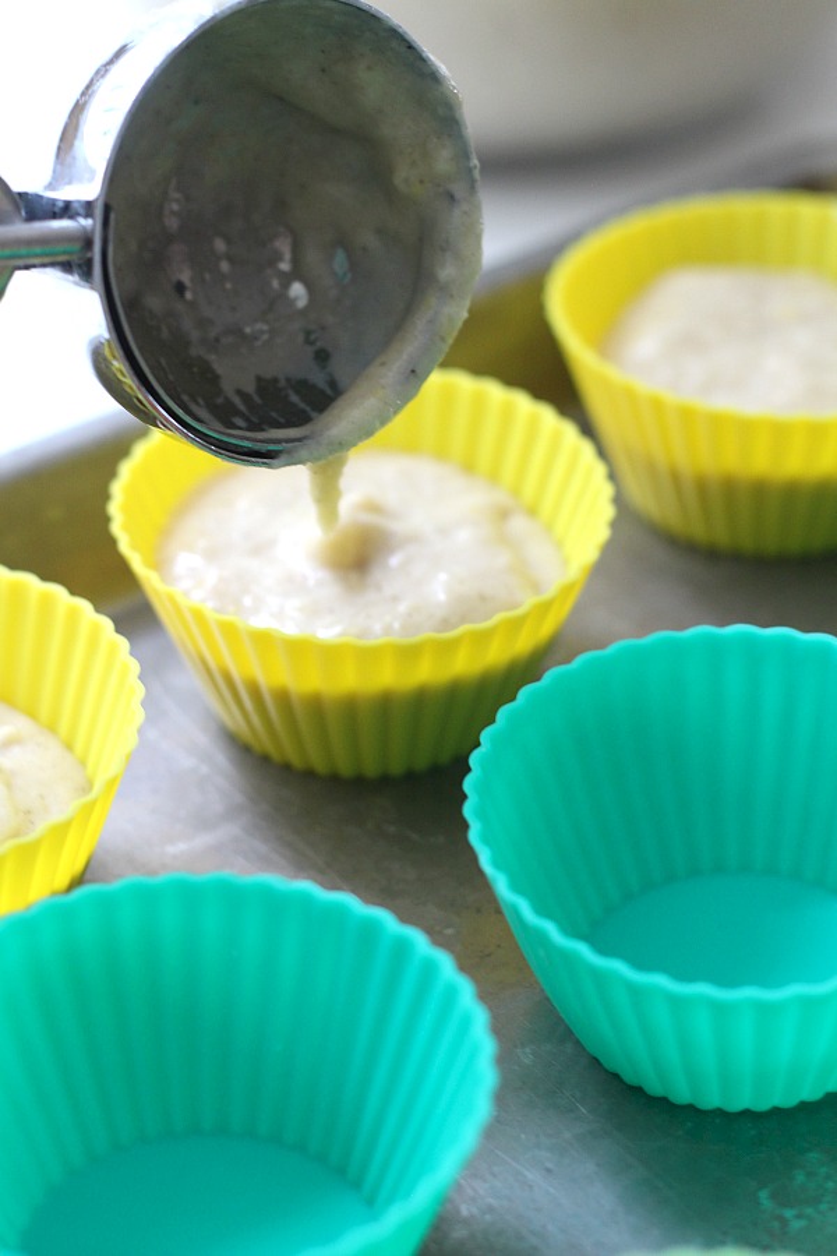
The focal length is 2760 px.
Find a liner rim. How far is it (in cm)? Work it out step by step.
Location: (355, 641)
Edge pixels: (129, 561), (606, 540)
Apparent size = √((606 − 129)² + (561 − 540)²) = 477 px
Actual size ≈ 6.6 cm
Depth = focal length × actual size ÷ apparent size = 2760 × 6.6 ÷ 477 = 38.2 cm
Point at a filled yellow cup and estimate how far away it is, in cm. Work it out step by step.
Location: (381, 671)
Edge pixels: (197, 680), (611, 487)
Apparent size = √((611 − 197)² + (680 − 487)²) = 457 px
Actual size ≈ 6.3 cm
Depth = focal length × actual size ÷ apparent size = 2760 × 6.3 ÷ 457 = 38.0 cm
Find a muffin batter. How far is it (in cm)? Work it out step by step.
Location: (359, 547)
Edge pixels: (161, 544), (560, 553)
Apparent size = √((560 − 161)² + (553 − 544)²) = 399 px
Actual size ≈ 5.7 cm
Depth = focal length × actual size ÷ apparent size = 2760 × 5.7 ÷ 399 = 39.4 cm
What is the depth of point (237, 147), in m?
0.346
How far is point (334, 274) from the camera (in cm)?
35.6
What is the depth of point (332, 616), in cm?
37.8
